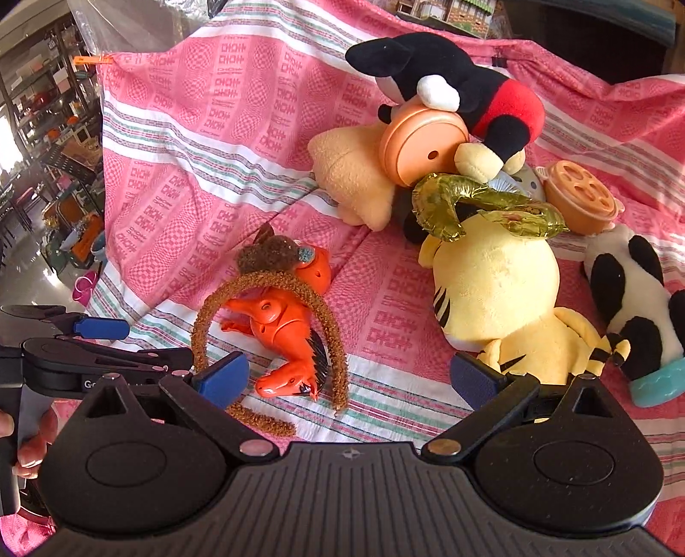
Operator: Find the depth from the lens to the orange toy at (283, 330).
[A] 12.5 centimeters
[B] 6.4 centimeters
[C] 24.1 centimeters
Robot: C
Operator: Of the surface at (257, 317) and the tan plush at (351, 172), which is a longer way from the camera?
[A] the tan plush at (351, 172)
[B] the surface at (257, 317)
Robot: A
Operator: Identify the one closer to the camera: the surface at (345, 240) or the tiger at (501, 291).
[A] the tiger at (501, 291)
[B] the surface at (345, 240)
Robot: A
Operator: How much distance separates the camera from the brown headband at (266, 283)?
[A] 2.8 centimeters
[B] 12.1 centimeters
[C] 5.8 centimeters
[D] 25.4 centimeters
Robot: D
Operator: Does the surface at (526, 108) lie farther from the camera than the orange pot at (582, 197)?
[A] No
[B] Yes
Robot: A
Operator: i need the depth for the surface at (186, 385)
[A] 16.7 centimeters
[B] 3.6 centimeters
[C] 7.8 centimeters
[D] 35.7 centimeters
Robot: C
